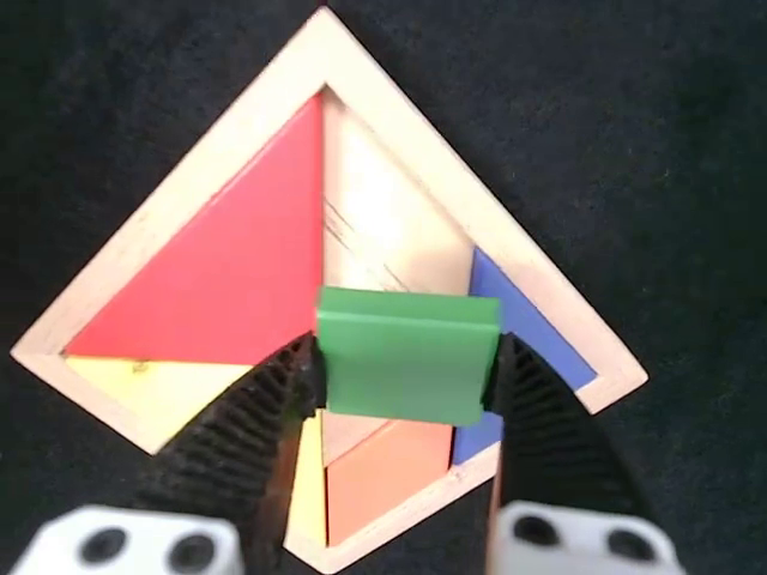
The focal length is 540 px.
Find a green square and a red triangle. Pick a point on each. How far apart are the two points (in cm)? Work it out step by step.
Green square: at (409, 356), depth ≈ 12.0 cm
Red triangle: at (228, 292), depth ≈ 13.9 cm
Offset in the image plane ≈ 4.7 cm
Depth offset = 13.9 - 12.0 = 1.9 cm
Straight-line distance = √(offset in the image plane² + depth offset²) = √(4.7² + 1.9²) = 5.1 cm
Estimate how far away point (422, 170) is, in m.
0.12
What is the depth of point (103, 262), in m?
0.14
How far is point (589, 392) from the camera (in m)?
0.15
